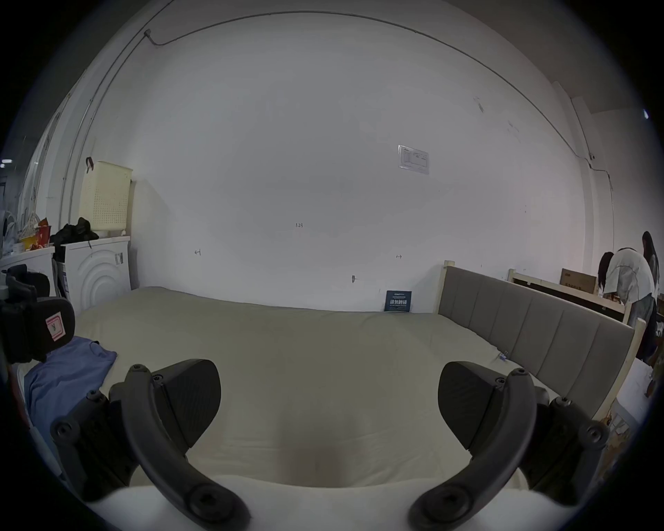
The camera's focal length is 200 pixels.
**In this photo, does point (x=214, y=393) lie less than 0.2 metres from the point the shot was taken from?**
yep

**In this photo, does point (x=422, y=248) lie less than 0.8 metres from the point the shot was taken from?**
nope

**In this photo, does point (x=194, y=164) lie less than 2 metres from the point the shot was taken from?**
yep

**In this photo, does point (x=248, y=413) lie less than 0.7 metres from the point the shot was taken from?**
yep

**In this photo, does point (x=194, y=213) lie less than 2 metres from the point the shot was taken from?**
yep

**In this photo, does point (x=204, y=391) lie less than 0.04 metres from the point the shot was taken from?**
nope

